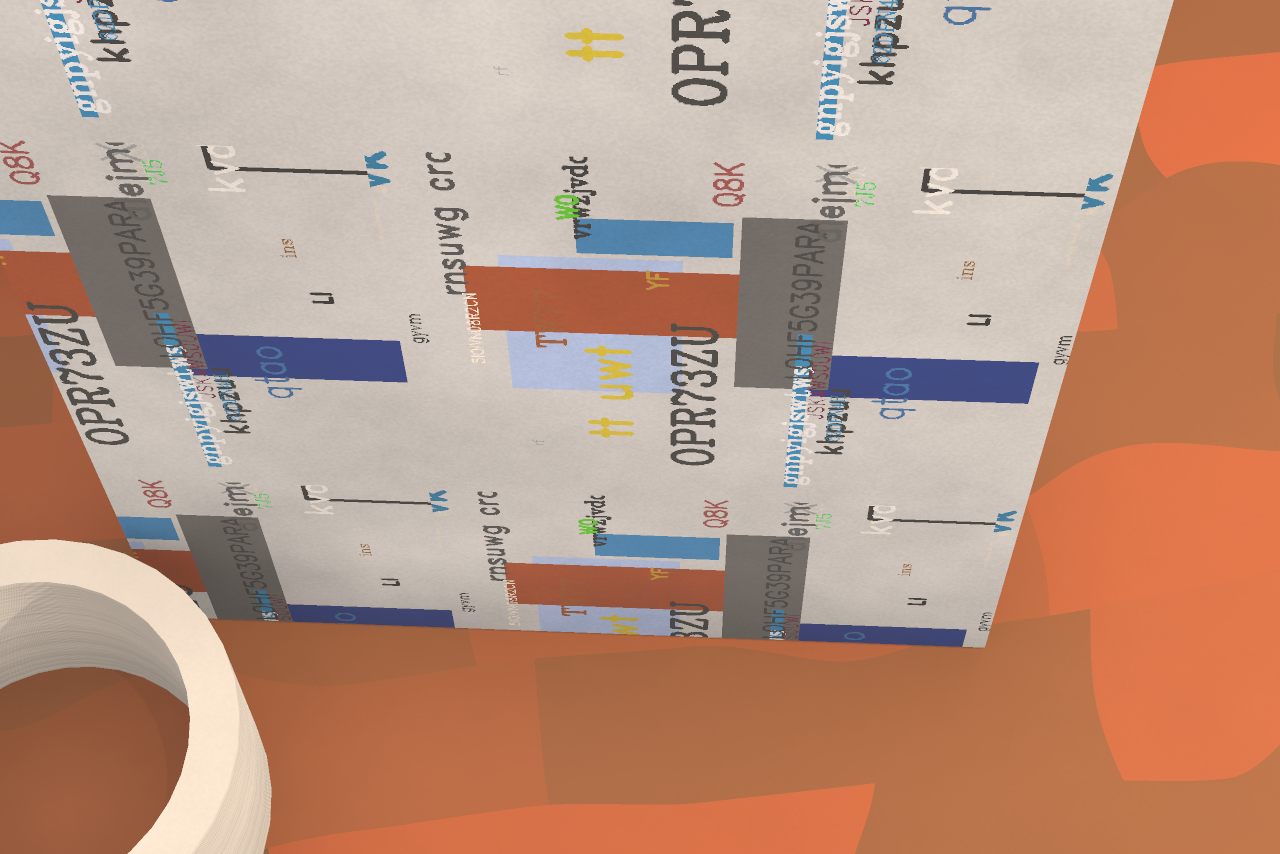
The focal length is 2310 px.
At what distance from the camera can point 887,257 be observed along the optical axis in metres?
0.419

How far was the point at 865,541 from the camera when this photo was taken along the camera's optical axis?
51.9 centimetres

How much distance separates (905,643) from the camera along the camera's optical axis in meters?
0.566

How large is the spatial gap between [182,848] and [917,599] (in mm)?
178

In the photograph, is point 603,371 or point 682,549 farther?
point 682,549

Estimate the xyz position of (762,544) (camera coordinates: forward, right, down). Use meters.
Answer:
(0.523, 0.028, 0.027)

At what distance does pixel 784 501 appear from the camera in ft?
1.653

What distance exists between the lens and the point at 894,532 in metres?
0.514

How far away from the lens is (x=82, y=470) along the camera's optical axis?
0.594 meters

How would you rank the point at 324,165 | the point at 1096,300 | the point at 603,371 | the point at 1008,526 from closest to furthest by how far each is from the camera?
the point at 324,165, the point at 603,371, the point at 1008,526, the point at 1096,300

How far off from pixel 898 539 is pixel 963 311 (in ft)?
0.314

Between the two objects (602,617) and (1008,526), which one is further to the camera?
(602,617)

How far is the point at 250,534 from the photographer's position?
0.530 metres

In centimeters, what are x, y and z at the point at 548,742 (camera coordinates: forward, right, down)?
(55.6, -2.2, 7.6)

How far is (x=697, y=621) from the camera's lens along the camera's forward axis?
1.838 feet

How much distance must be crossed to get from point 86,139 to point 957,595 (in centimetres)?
23.9

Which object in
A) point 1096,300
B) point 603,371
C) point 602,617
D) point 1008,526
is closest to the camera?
point 603,371

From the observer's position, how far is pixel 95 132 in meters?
0.397

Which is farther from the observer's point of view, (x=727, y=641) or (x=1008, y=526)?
(x=727, y=641)

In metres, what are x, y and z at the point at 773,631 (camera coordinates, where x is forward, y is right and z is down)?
(0.563, 0.033, 0.050)

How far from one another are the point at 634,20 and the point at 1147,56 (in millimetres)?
82

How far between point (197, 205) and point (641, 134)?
0.084 m

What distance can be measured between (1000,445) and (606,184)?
0.119 metres
